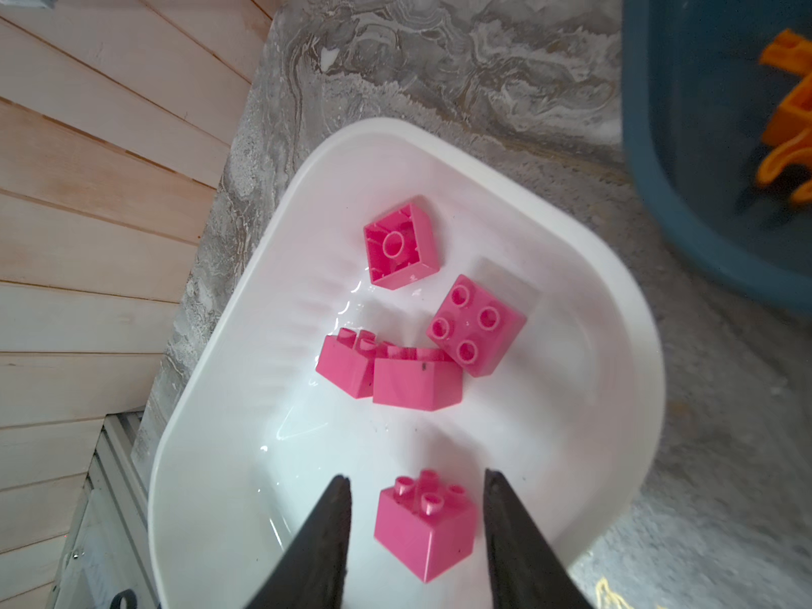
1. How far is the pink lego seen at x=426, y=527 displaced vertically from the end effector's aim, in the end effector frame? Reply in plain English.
That's 4.5 cm down, gripper frame.
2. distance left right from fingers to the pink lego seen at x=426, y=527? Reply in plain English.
About 0.6 cm right, I think.
